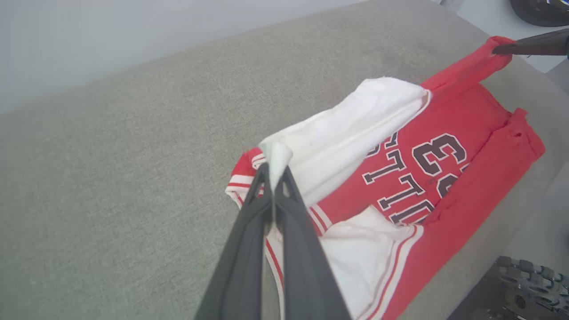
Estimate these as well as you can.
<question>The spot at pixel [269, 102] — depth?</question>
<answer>311 mm</answer>
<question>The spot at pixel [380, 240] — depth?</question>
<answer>222 mm</answer>
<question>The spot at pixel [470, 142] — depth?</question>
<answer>307 mm</answer>
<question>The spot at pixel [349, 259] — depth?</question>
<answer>210 mm</answer>
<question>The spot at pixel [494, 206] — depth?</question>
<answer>268 mm</answer>
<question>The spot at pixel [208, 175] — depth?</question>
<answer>251 mm</answer>
